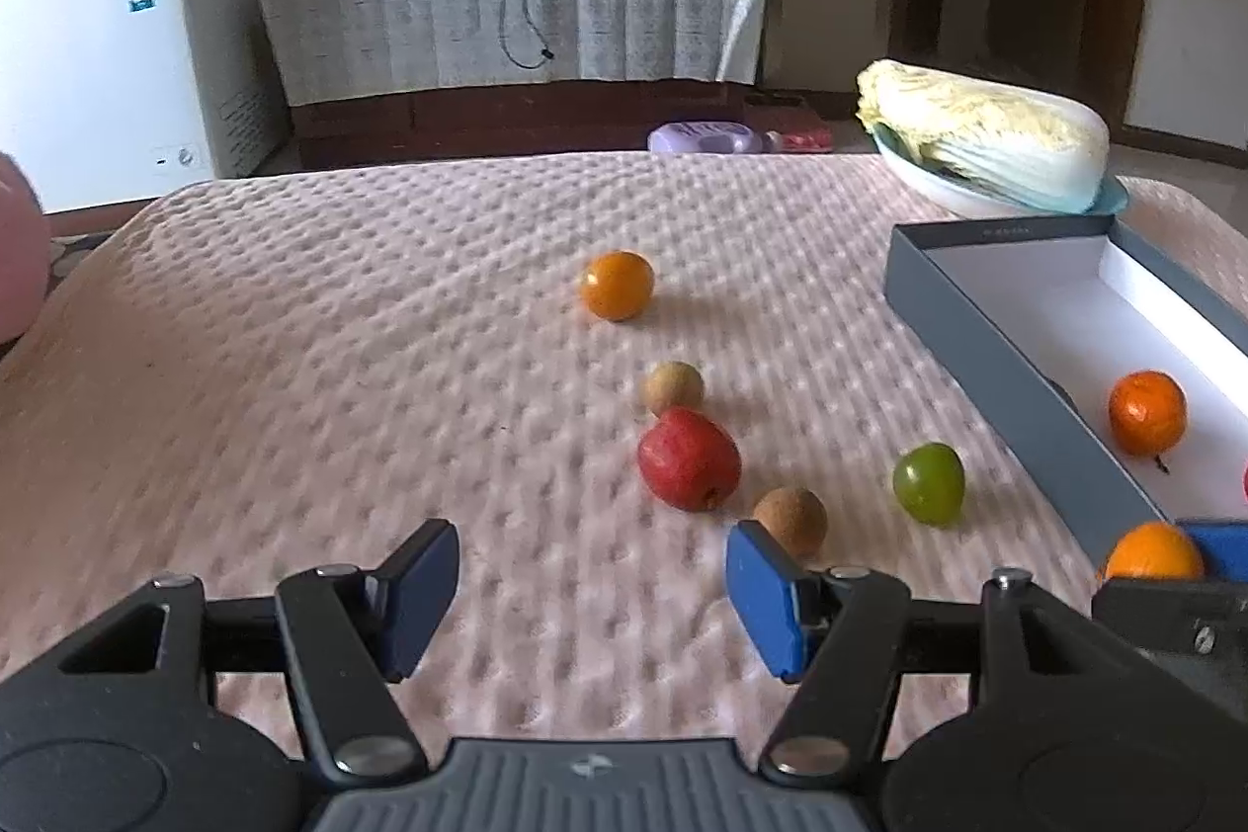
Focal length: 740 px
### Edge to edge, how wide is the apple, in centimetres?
3.6 cm

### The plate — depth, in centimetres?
42.5 cm

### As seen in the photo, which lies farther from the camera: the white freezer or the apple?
The white freezer

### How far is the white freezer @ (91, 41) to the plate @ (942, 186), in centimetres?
178.8 cm

